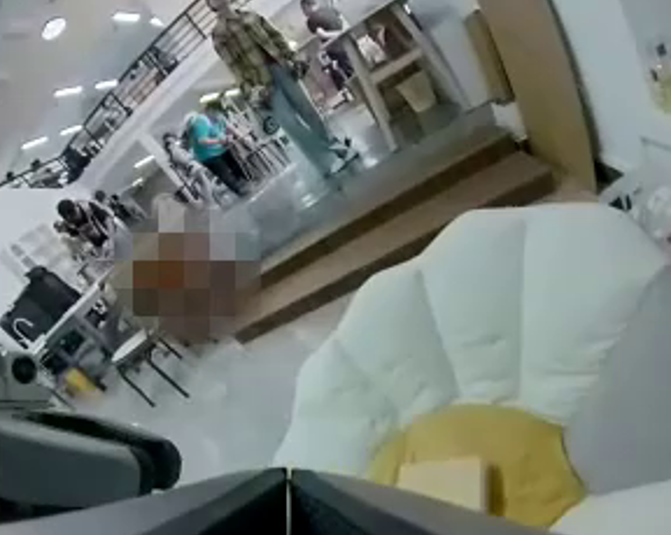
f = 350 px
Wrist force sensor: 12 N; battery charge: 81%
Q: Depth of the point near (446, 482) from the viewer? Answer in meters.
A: 0.574m
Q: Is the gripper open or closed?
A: The gripper appears closed, with its dark jaws meeting at the bottom of the view.
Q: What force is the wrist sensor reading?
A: 12 N
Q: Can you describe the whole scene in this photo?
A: A tilted view shows a bright indoor space with a large, padded white seat and a round yellow cushion in the foreground, with a small pale block on the cushion. Behind it, wooden steps lead up to a raised floor where several people stand among tables and chairs. Part of the left side is pixelated.
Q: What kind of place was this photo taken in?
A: A bright, open indoor workspace
